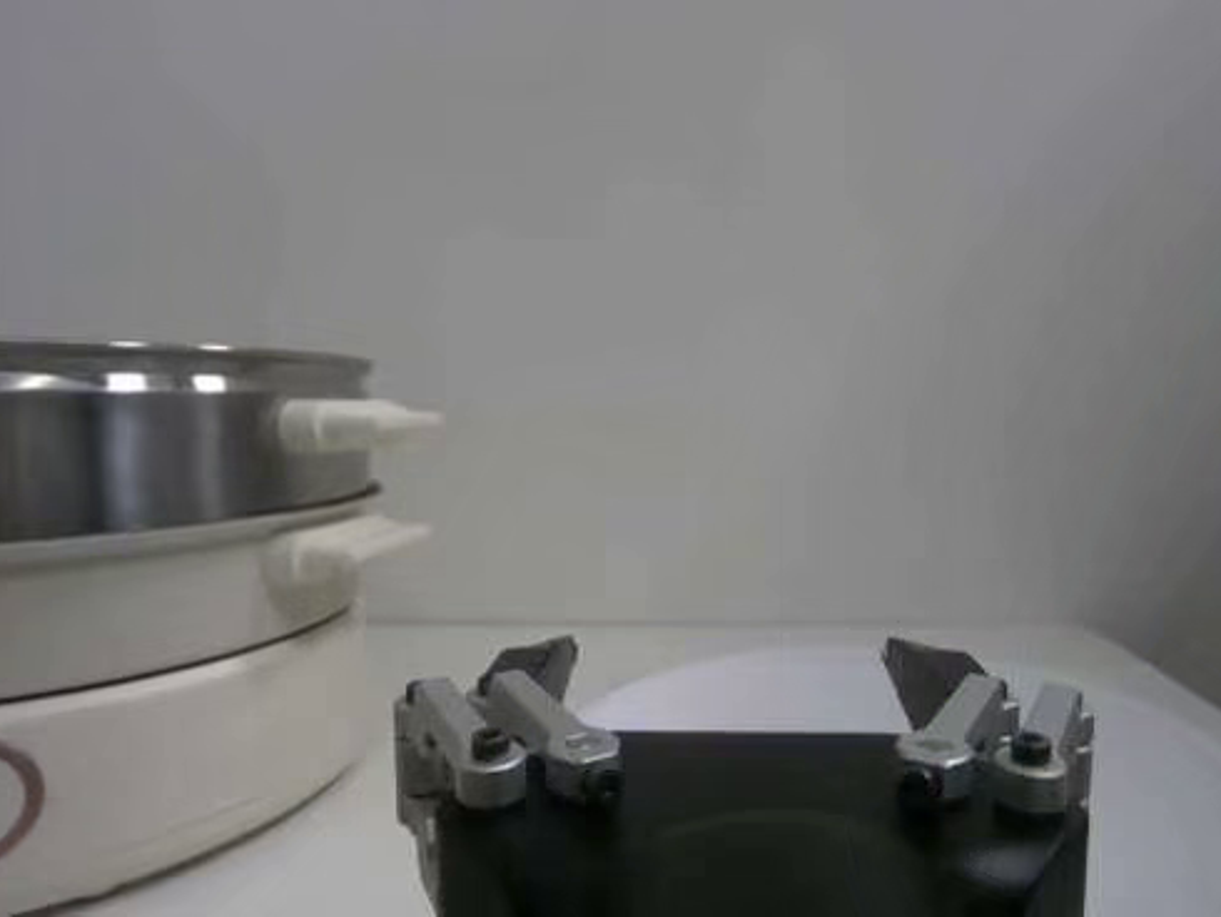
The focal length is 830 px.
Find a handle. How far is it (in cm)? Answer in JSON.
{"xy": [322, 424], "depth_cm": 36.0}
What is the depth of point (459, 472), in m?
0.717
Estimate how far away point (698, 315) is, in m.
0.689
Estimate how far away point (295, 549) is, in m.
0.356
